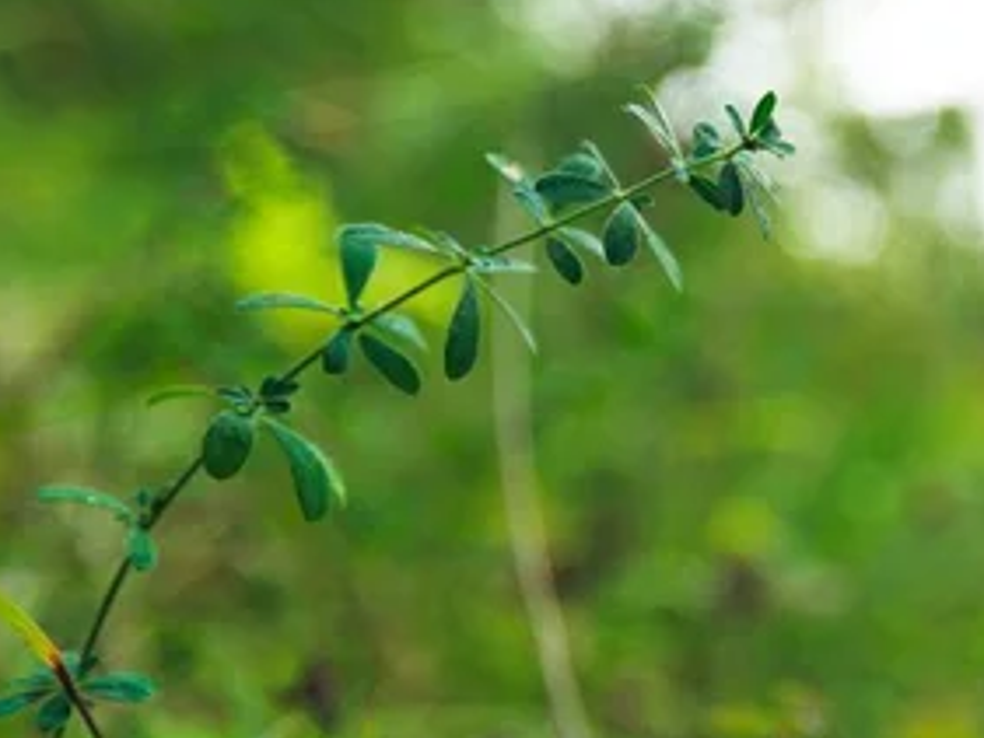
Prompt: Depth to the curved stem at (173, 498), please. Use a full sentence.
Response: Along the camera's viewing axis, the curved stem at (173, 498) is 404 mm out.

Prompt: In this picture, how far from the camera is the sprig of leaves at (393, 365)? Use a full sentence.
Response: The distance from the camera to the sprig of leaves at (393, 365) is 383 mm.

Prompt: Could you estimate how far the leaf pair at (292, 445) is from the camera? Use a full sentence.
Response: In camera coordinates, the leaf pair at (292, 445) has a depth of 380 mm.

